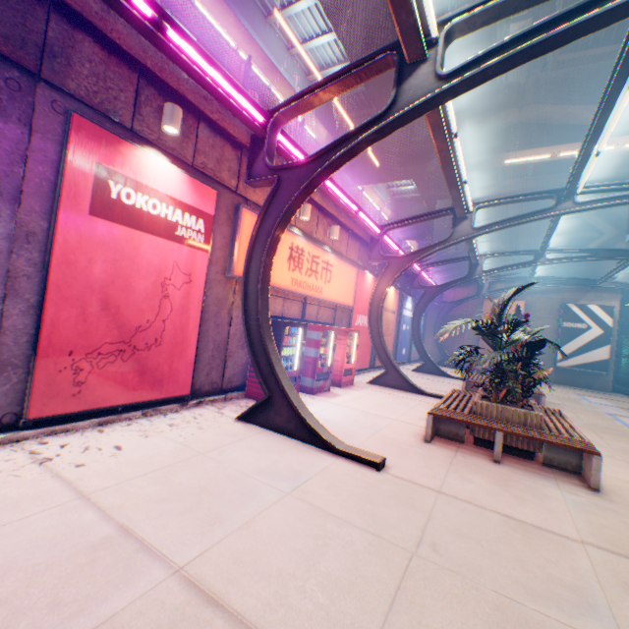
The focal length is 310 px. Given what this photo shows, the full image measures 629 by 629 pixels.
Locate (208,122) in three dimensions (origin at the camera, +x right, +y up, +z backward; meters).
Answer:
(-2.15, 3.92, -6.41)

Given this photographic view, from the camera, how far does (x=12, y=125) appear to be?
3.97 metres

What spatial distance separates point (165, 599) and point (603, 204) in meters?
12.8

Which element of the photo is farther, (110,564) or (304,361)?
(304,361)

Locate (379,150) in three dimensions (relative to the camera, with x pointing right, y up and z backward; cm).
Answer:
(400, 1001, -1923)

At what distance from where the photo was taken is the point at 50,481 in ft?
11.3

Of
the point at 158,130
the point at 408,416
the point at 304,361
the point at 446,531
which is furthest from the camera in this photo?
the point at 304,361

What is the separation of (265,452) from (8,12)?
21.7ft

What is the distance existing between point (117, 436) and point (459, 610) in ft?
15.5

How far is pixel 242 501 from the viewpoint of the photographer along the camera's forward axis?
3494mm

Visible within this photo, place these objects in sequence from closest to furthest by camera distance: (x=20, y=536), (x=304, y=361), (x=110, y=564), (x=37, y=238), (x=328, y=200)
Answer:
(x=110, y=564) < (x=20, y=536) < (x=37, y=238) < (x=304, y=361) < (x=328, y=200)

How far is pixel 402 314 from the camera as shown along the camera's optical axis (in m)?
19.8

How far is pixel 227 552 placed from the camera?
2.72 metres

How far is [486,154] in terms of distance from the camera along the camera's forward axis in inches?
683

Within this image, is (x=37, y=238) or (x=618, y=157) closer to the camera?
(x=37, y=238)

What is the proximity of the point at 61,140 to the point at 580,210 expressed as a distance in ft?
41.5

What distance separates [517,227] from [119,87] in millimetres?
26662

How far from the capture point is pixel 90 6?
173 inches

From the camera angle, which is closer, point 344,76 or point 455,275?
point 344,76

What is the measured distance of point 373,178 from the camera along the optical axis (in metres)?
21.5

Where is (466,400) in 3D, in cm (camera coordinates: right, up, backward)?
(389, -220, -806)

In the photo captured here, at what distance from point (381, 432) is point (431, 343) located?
2153 cm

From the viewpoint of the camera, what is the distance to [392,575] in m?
2.70
